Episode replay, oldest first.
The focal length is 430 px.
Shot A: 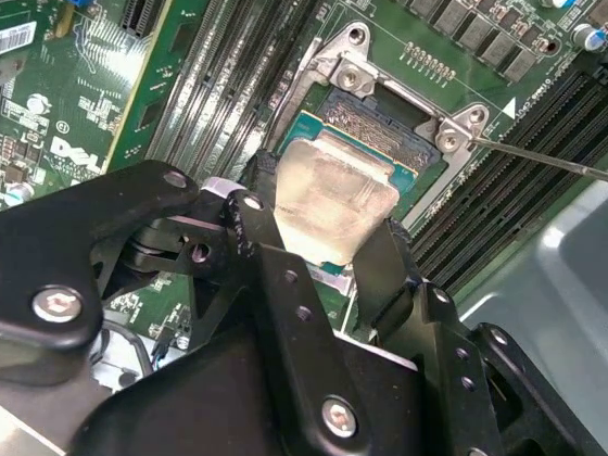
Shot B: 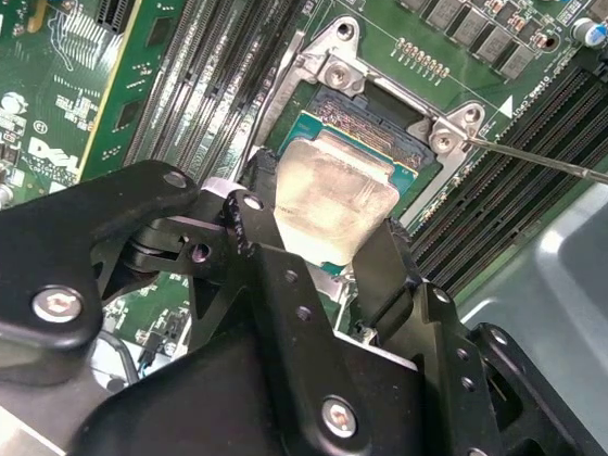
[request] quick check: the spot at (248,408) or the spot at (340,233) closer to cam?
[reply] The spot at (248,408).
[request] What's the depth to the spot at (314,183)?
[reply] About 14.3 cm.
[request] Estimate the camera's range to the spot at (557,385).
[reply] About 15.4 cm.
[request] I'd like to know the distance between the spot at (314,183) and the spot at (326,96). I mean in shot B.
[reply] About 3.3 cm.
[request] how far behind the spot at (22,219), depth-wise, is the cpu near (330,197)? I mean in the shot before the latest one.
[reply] About 7.6 cm.
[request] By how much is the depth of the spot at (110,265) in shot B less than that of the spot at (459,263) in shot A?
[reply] 11.6 cm.
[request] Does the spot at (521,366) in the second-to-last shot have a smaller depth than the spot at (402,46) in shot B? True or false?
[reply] True.
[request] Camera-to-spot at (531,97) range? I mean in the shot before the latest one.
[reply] About 16.3 cm.
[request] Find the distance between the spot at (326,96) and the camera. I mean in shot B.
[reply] About 15.2 cm.
